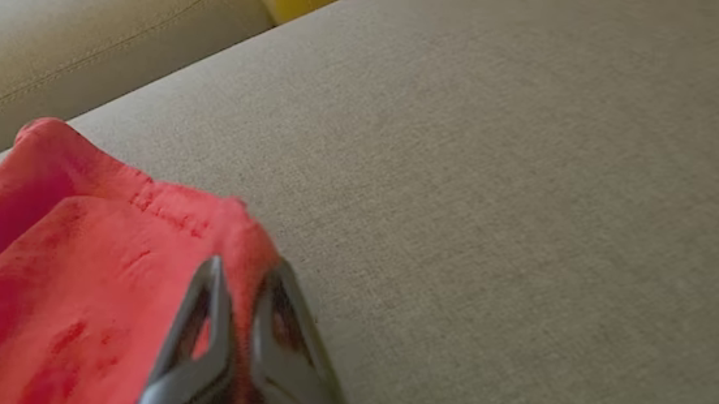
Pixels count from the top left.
Operator: For this image, determine the depth of pixel 259,4. (Unit: centimetres)
Robot: 62.2 cm
Operator: From the camera's point of view, is pixel 593,50 more than 10 cm away? True or false?
Robot: true
Operator: Which is nearer to the camera, would you say: pixel 276,101 or pixel 565,231?
Robot: pixel 565,231
Operator: What distance separates pixel 285,48 from the camera, in centimetres?
Robot: 37.3 cm
Operator: Estimate how far from the lens pixel 431,95 is. (Unit: centimetres)
Robot: 30.0 cm
Operator: What's the distance from my viewpoint to pixel 677,256, in centimetres?
Robot: 21.6 cm
